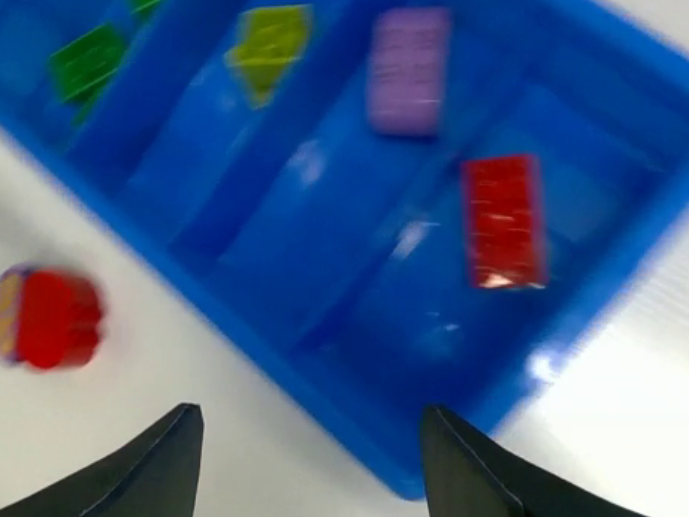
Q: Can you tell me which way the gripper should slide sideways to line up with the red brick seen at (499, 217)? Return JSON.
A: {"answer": "right"}
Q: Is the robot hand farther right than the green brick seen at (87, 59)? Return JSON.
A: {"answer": true}
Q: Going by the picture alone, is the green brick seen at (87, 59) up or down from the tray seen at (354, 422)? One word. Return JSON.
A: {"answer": "up"}
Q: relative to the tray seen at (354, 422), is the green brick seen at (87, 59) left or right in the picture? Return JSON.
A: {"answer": "left"}
